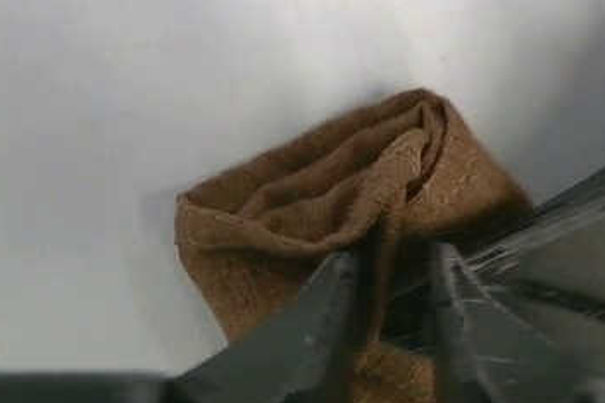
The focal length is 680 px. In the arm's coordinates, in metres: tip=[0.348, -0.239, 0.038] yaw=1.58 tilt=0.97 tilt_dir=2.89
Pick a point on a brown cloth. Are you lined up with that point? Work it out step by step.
Brown cloth: pixel (392, 176)
Going straight down, the gripper lands at: (383, 249)
Gap right in the image ≈ 0.002 m
Gap up in the image ≈ 0.016 m
Image right, in the arm's axes = (cos(yaw), sin(yaw)) = (cos(1.58), sin(1.58)) = (-0.009, 1.000)
Image up, in the arm's axes = (-sin(yaw), cos(yaw)) = (-1.000, -0.009)
Move = gap right × image right + gap up × image up = 0.002 × (-0.009, 1.000) + 0.016 × (-1.000, -0.009) = (-0.016, 0.002) m
Goal = tip + move = (0.348, -0.239) + (-0.016, 0.002) = (0.332, -0.237) m
Distance to move = √((-0.016)² + 0.002²) = 0.016 m
Lined up (within 0.02 m)? 0.016 < 0.02, so yes
